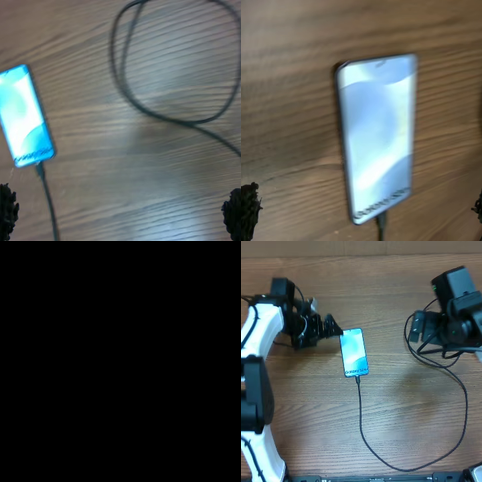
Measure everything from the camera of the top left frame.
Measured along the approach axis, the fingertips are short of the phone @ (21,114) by 25.1 centimeters.
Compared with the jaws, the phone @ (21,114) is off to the left.
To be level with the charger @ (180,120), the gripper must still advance 22.2 centimeters.
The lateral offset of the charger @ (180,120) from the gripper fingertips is 8.2 centimeters right.
